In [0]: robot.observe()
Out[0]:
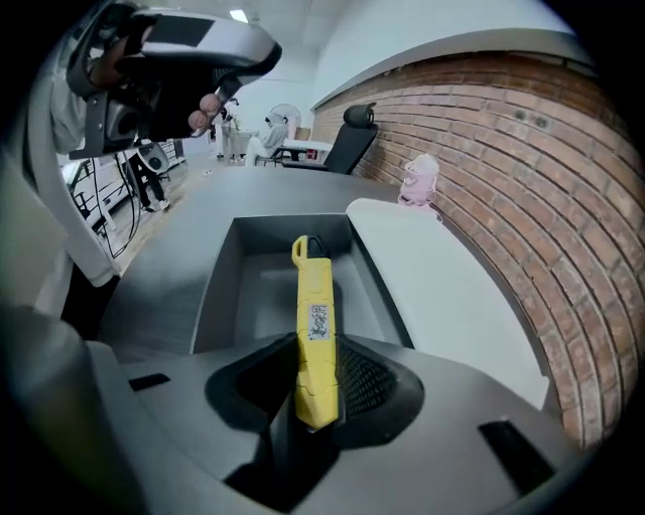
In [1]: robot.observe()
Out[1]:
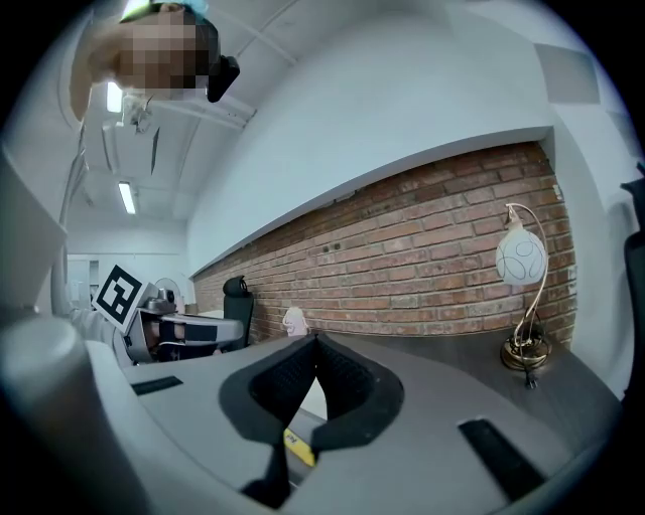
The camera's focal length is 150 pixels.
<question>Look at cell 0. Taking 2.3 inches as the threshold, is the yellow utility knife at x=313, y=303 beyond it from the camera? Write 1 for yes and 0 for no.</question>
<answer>1</answer>
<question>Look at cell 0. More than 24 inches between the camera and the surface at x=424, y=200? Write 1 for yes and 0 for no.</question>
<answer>0</answer>
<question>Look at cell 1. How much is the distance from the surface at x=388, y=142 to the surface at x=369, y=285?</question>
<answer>23.3 inches</answer>
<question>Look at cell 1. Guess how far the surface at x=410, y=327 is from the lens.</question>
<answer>21.4 inches</answer>
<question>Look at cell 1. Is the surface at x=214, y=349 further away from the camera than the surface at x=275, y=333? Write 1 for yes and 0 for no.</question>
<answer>0</answer>
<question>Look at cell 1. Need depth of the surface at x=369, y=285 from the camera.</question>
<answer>26.0 inches</answer>
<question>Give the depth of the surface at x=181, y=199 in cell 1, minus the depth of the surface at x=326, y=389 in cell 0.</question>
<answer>92.3 inches</answer>
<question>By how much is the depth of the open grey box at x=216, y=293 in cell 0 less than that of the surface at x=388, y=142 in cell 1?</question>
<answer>14.1 inches</answer>
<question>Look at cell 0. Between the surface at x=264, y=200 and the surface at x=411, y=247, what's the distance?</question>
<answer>11.2 inches</answer>
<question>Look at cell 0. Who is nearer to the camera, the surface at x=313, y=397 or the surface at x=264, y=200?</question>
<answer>the surface at x=313, y=397</answer>
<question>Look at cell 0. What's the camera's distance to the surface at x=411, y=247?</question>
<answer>5.0 inches</answer>
